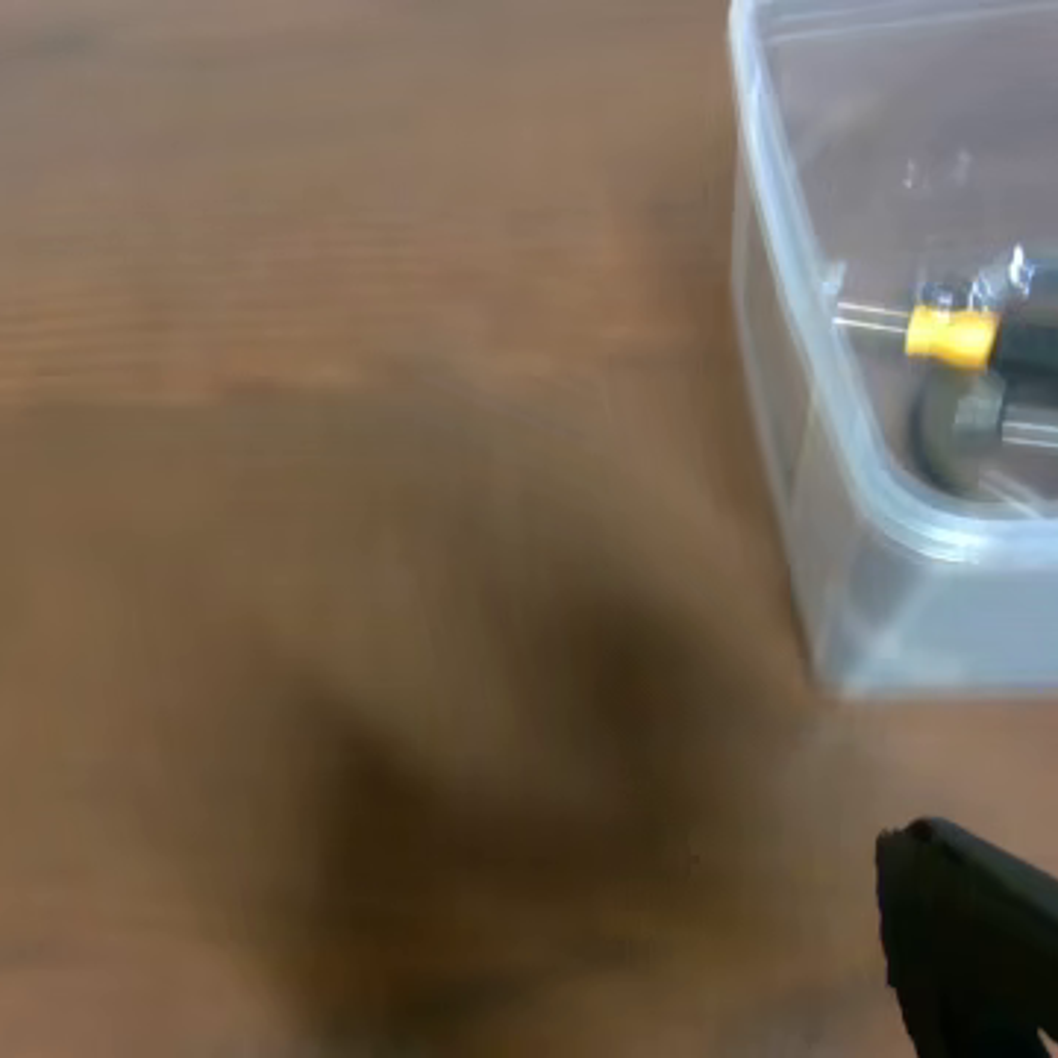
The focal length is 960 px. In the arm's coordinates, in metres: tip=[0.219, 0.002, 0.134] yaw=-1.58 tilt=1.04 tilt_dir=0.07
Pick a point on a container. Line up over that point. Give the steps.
Container: at (985, 133)
Going straight down, the gripper lands at: (503, 1029)
Gap right in the picture ≈ 0.193 m
Gap up in the picture ≈ 0.295 m
Picture right, in the arm's axes = (cos(yaw), sin(yaw)) = (cos(-1.58), sin(-1.58)) = (-0.009, -1.000)
Picture up, in the arm's axes = (-sin(yaw), cos(yaw)) = (1.000, -0.009)
Move = gap right × picture right + gap up × picture up = 0.193 × (-0.009, -1.000) + 0.295 × (1.000, -0.009) = (0.293, -0.196) m
New position = tip + move = (0.219, 0.002) + (0.293, -0.196) = (0.512, -0.194) m
Distance to move = √(0.293² + (-0.196)²) = 0.353 m
Lined up to begin with (within 0.02 m)? 0.353 ≥ 0.02, so no
